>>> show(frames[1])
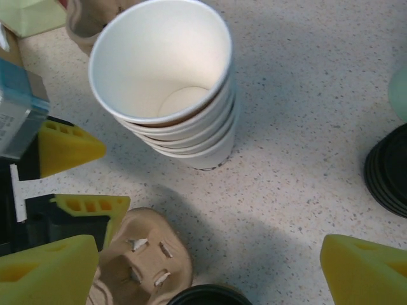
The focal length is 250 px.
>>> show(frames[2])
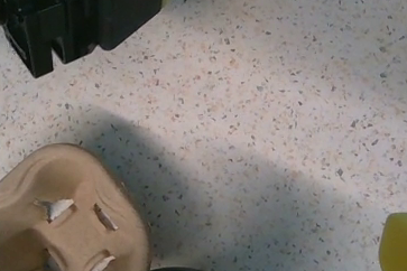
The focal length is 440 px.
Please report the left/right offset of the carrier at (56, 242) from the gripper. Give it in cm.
Left 8.1 centimetres.
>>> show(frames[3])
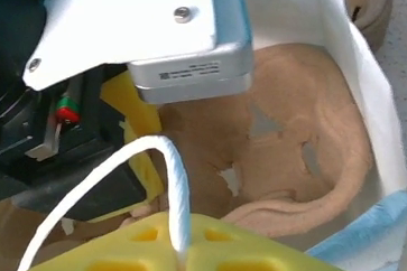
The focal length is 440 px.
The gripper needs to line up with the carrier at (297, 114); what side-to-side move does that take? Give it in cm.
Right 6.8 centimetres.
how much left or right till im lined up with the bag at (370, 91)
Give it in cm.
Right 7.2 centimetres.
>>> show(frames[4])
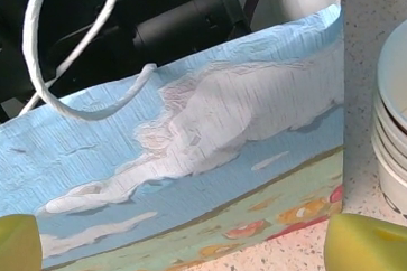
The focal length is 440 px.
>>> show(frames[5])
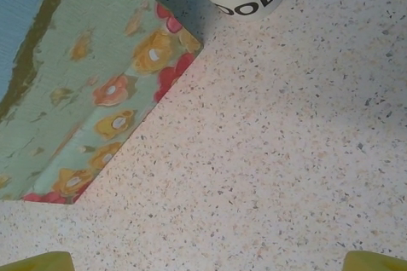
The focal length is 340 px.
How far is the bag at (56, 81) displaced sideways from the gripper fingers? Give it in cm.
Left 10.3 centimetres.
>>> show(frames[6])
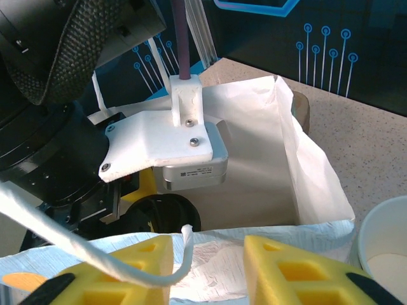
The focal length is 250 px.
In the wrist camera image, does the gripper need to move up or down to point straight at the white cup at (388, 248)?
Down.
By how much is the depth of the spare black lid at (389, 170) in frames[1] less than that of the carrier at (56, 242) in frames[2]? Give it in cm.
6.4 centimetres.
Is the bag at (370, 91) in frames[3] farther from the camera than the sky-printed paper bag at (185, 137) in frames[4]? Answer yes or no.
No.
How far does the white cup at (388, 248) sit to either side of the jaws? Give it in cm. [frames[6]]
Right 16.3 centimetres.
